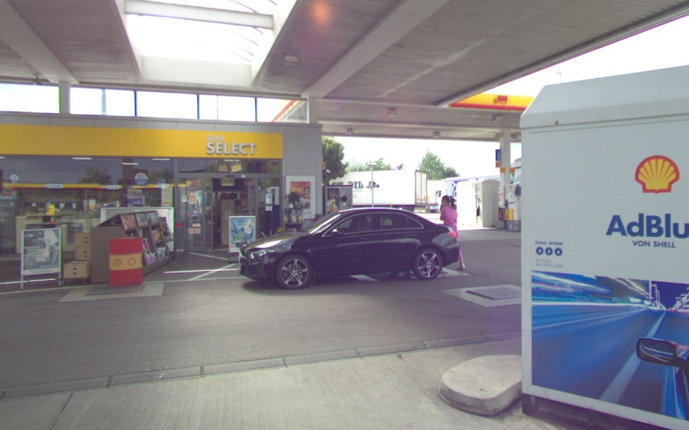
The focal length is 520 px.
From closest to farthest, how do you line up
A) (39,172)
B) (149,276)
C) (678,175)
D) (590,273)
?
1. (678,175)
2. (590,273)
3. (149,276)
4. (39,172)

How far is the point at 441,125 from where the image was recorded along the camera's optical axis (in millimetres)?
24025

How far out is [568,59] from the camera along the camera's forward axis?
3.28m

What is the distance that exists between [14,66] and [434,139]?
20.8 meters

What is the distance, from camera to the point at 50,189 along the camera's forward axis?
23.7 meters

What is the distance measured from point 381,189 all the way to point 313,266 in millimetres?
35333

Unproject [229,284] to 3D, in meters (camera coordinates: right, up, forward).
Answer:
(-2.26, -1.34, 10.70)

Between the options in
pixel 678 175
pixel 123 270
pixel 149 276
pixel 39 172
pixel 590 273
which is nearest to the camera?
pixel 678 175

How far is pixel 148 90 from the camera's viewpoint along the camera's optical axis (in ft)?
53.6

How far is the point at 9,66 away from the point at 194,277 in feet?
25.0

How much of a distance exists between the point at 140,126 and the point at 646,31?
15238mm

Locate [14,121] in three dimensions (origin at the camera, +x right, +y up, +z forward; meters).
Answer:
(-9.03, 2.52, 15.06)

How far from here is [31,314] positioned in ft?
26.1

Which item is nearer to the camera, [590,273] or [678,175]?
[678,175]

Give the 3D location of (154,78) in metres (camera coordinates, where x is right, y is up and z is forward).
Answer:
(-5.46, 3.85, 15.44)

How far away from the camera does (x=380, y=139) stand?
1128 inches

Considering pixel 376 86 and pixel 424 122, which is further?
pixel 424 122

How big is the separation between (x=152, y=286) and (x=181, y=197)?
6892 mm

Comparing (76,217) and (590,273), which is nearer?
(590,273)

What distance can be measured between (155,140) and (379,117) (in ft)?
31.1

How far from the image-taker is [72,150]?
1539cm

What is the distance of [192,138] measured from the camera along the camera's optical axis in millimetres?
16261

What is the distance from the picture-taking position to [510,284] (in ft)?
31.7
